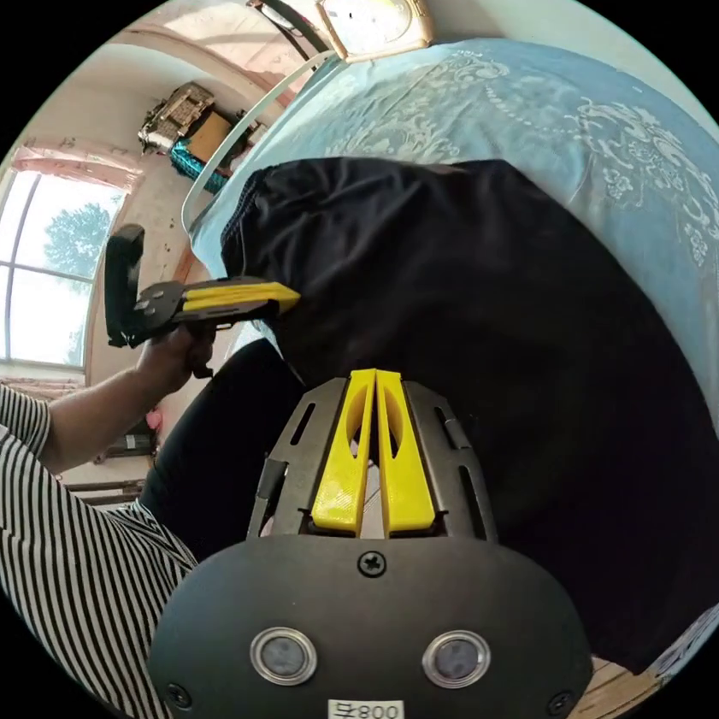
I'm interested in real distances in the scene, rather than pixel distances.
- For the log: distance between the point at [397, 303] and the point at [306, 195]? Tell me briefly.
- Best guess: 0.283 meters.
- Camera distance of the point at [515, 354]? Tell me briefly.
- 0.178 meters.
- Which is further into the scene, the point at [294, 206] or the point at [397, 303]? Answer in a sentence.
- The point at [294, 206] is the farther one.
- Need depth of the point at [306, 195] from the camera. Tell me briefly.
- Close to 0.360 meters.
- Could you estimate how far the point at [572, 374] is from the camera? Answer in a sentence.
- I'd estimate 0.147 meters.
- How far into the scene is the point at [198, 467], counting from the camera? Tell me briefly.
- Estimated at 0.291 meters.
